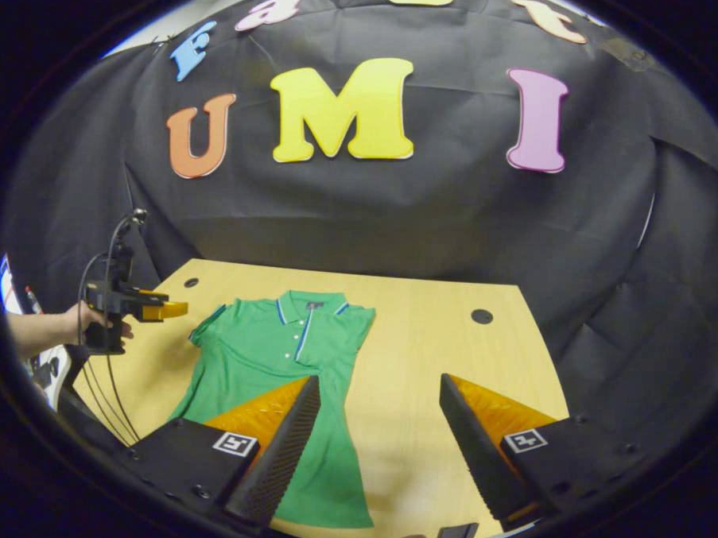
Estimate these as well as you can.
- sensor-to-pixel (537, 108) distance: 34.8 cm
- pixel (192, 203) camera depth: 68.4 cm
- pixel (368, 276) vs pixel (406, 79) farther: pixel (368, 276)
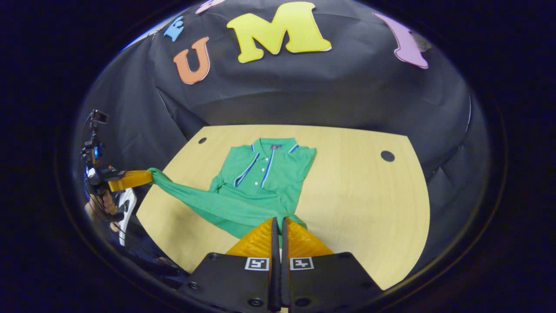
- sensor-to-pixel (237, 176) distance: 43.0 cm
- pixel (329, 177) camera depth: 37.7 cm
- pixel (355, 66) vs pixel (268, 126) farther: pixel (268, 126)
